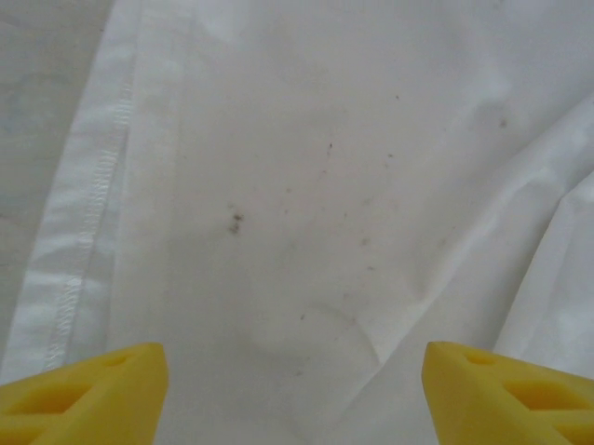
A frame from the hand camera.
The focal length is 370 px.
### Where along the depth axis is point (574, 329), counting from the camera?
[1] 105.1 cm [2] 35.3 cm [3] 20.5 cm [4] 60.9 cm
3

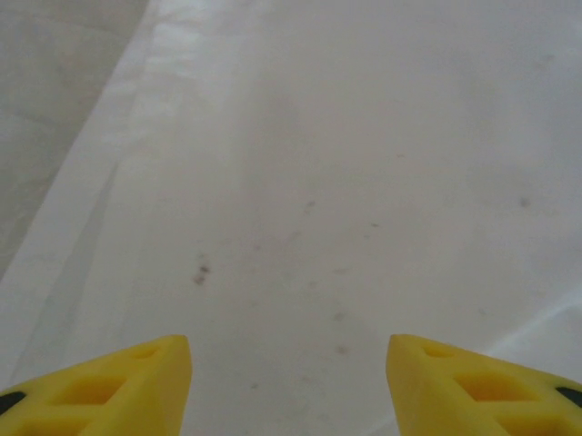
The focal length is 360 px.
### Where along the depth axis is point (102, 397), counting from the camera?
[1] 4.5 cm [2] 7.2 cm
2

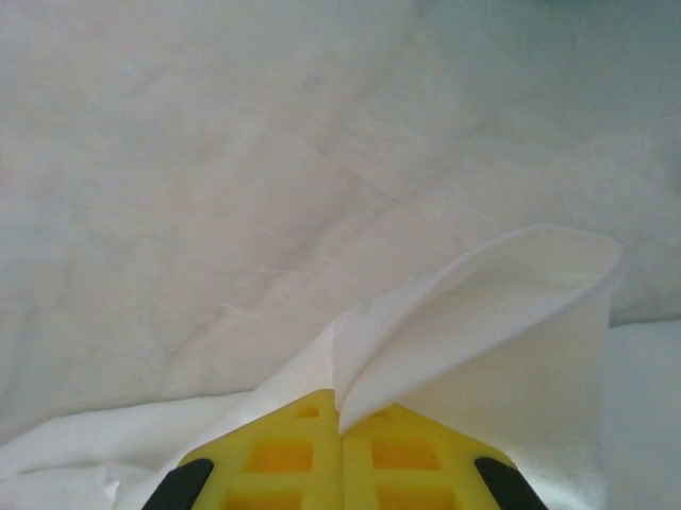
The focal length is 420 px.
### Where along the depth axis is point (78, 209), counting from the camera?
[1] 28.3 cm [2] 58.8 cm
1

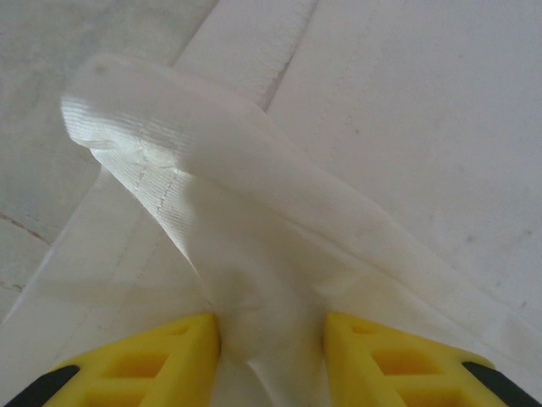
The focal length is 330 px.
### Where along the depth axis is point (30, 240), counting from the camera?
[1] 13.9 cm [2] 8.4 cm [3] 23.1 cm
2

